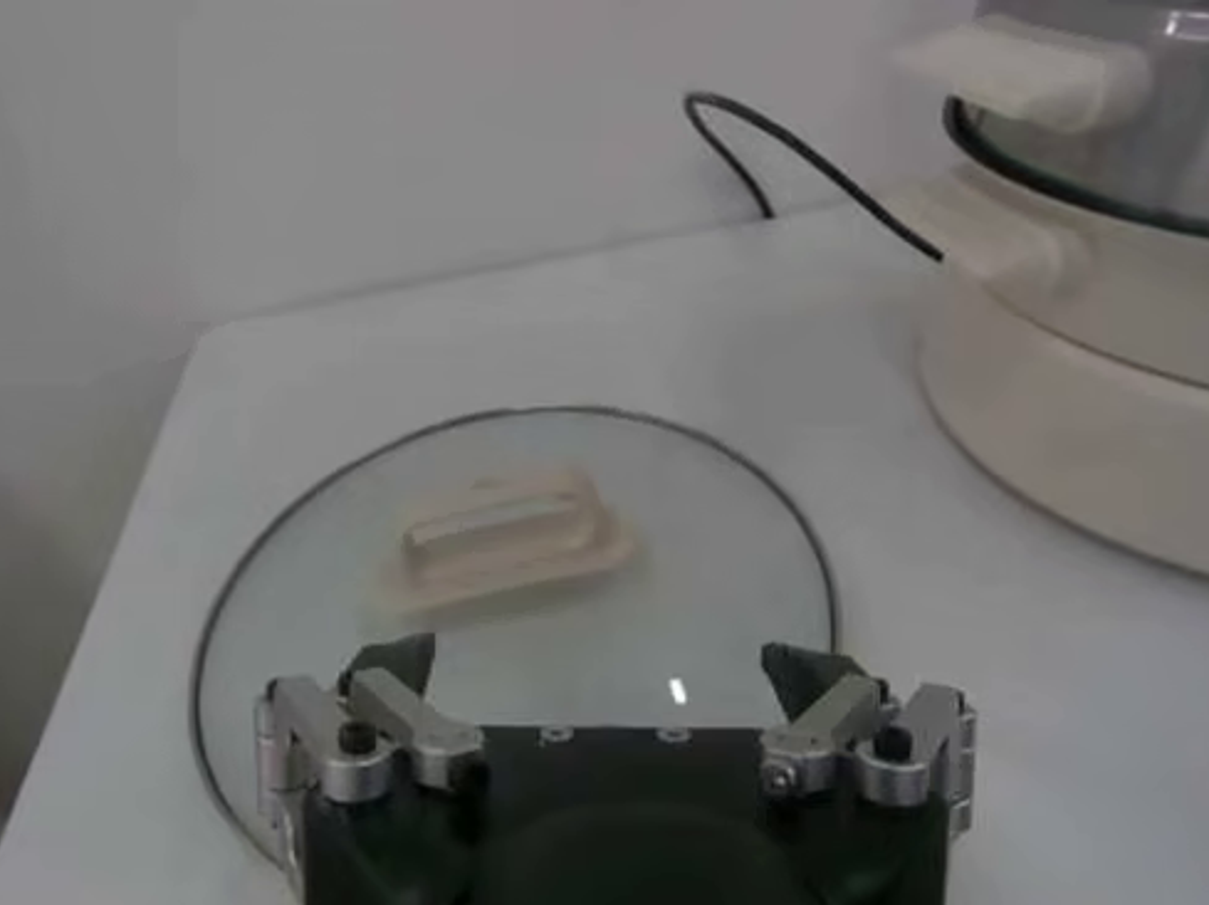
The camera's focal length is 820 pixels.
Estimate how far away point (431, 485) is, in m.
0.424
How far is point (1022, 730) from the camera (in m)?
0.291
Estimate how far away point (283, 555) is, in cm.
40.1
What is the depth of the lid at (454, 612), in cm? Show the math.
Real size: about 27.9 cm
Edges: (193, 681), (804, 522)
Apparent size = sqrt((804 - 193)^2 + (681 - 522)^2) = 631 px
Distance = focal length * real size / apparent size = 820 * 27.9 / 631 = 36.3 cm
